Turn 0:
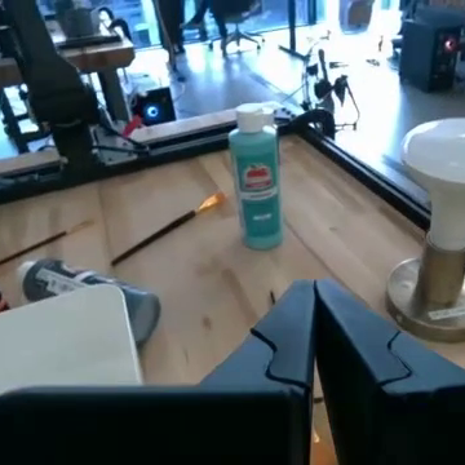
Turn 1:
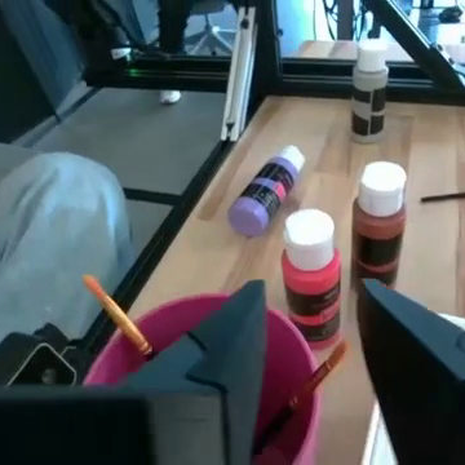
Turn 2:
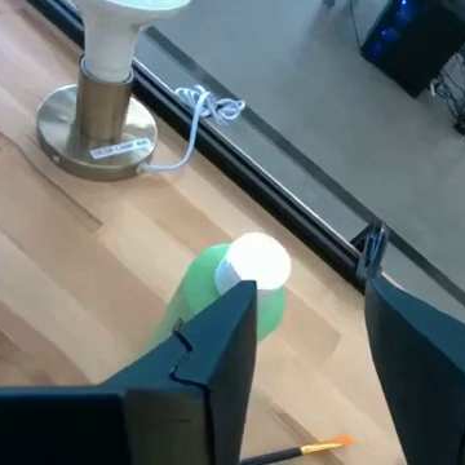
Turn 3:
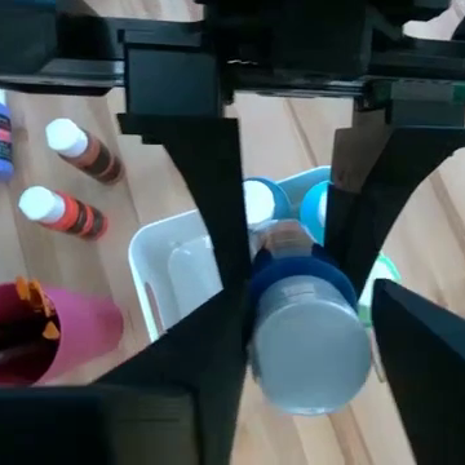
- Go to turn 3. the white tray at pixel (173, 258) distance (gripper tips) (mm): 330
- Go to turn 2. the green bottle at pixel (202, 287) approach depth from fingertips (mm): 68
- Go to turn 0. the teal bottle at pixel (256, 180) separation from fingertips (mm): 339
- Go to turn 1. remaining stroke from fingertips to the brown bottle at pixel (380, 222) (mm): 144
